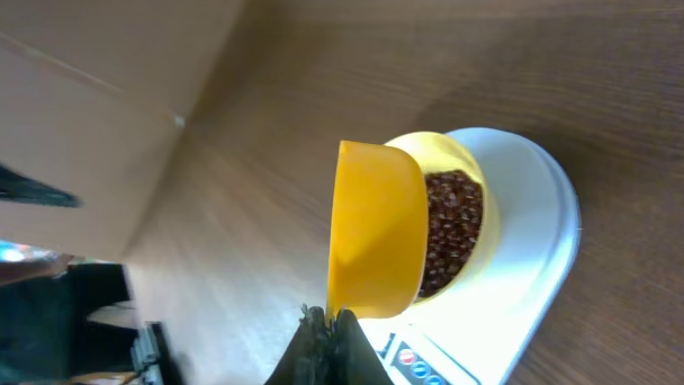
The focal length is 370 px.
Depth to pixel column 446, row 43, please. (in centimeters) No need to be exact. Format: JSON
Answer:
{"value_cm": 38}
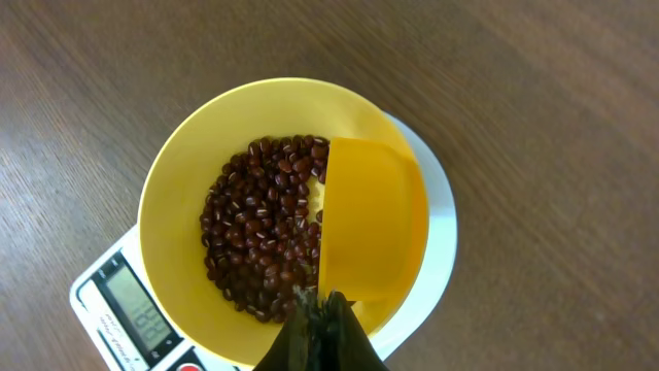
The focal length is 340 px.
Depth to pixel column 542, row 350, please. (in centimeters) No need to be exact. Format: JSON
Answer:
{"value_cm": 19}
